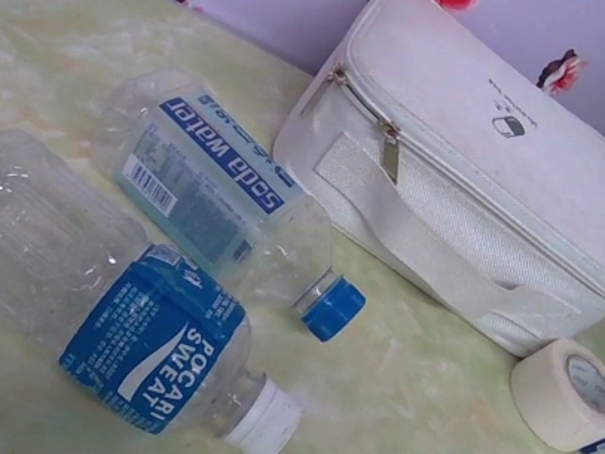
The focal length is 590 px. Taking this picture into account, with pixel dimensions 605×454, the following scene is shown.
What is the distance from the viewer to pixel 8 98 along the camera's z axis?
31.1 centimetres

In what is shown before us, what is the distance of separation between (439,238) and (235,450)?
0.17 meters

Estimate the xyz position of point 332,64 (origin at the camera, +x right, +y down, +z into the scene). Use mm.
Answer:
(17, -95, 355)

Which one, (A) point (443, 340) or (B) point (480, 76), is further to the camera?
(B) point (480, 76)

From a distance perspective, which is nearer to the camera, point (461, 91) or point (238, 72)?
point (461, 91)

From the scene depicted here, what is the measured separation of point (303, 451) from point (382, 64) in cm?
22.3

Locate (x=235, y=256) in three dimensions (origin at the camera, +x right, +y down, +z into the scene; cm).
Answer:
(-3.3, 1.5, 28.4)

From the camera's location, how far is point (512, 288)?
36.6 centimetres

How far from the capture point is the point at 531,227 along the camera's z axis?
34.6cm

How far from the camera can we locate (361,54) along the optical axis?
35.1 cm

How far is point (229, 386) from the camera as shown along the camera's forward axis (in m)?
0.22

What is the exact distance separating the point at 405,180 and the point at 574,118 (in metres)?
0.24

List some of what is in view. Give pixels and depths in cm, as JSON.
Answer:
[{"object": "blue cap", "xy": [333, 308], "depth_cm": 28.8}, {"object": "bottles", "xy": [213, 192], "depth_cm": 27.7}, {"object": "white cap", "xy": [266, 423], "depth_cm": 22.0}]

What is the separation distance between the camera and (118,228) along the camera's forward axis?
225 mm

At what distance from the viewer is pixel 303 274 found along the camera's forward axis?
280mm

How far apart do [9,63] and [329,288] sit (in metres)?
0.22

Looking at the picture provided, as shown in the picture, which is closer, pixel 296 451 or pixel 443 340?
pixel 296 451

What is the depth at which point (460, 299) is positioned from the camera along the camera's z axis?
0.36 metres
